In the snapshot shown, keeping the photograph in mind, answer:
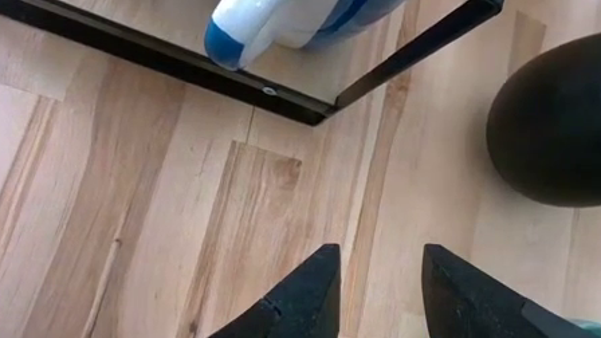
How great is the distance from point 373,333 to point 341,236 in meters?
0.063

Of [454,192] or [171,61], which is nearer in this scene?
[171,61]

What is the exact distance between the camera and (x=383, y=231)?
0.270 m

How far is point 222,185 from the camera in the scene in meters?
0.250

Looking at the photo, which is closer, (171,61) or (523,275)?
(171,61)

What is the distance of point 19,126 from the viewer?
230 mm

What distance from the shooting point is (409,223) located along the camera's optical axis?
0.905 feet

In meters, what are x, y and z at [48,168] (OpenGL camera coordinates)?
(-0.124, 0.000, -0.230)

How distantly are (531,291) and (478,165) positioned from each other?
100mm

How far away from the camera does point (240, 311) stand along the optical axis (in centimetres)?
24.2

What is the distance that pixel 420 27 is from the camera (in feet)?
0.991

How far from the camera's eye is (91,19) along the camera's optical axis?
0.697 feet

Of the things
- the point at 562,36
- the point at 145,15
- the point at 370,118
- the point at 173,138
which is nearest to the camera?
the point at 145,15

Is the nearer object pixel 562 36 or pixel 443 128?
pixel 443 128

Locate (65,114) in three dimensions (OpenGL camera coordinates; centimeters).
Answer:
(-11.9, 2.7, -23.6)

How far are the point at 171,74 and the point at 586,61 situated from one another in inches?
8.84

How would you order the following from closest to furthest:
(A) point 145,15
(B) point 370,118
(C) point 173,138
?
(A) point 145,15 → (C) point 173,138 → (B) point 370,118

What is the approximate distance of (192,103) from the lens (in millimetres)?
254

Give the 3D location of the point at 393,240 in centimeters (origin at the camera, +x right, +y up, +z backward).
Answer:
(6.0, -4.6, -27.1)

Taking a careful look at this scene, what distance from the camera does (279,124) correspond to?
26.4 centimetres

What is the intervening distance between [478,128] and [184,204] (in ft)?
0.672

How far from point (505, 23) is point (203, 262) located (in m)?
0.278

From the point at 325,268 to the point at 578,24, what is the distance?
37.2 cm
